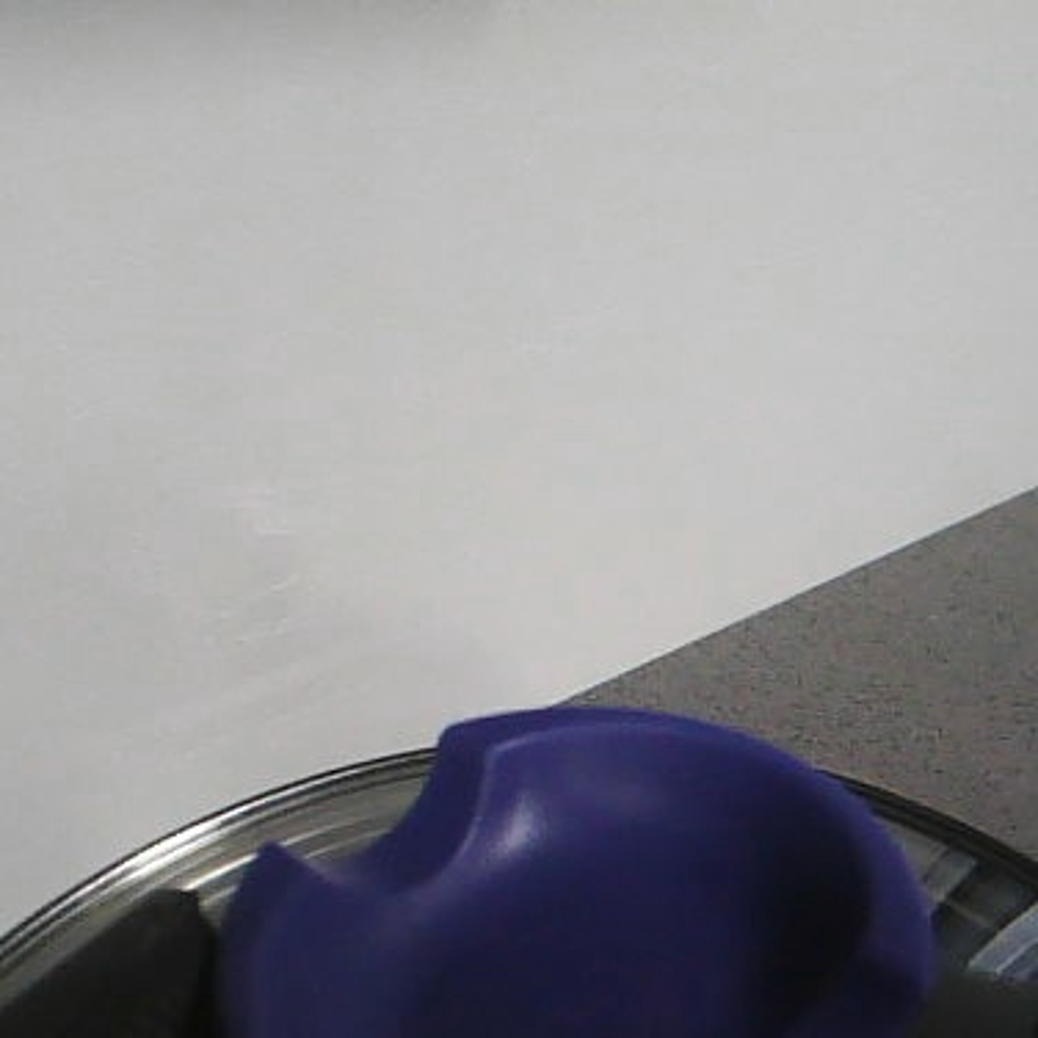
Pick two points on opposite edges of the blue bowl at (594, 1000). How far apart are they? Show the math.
Real span: about 6.0 cm
Edges: (222, 974), (931, 974)
Span in the image = 931 - 222 = 709 px
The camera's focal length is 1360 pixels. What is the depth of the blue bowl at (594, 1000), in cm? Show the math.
Depth = focal length * real span / span in the image = 1360 * 6.0 / 709 = 11.5 cm
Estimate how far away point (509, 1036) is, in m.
0.117
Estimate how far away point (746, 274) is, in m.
0.478
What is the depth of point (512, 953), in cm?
12.5
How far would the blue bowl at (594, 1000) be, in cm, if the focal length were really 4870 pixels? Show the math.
Depth = focal length * real span / span in the image = 4870 * 6.0 / 709 = 41.2 cm
